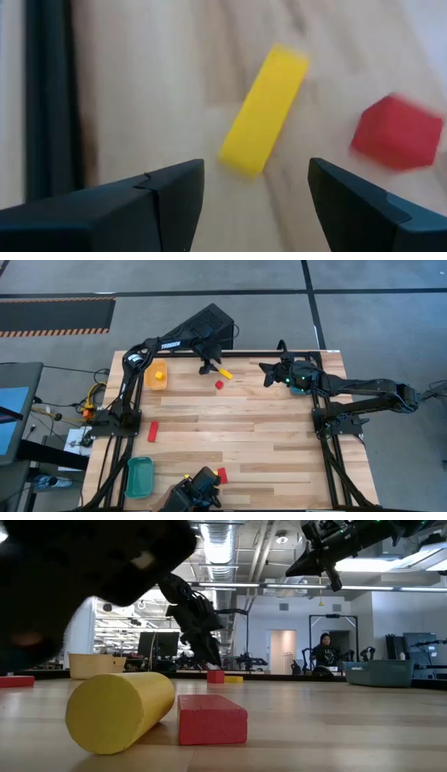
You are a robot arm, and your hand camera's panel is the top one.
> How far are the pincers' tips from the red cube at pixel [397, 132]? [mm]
I'd put it at 78 mm.
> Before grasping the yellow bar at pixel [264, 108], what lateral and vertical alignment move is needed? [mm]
Shift it 7 mm to the right and 14 mm up.
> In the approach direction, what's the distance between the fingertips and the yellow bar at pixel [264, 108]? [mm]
41 mm.
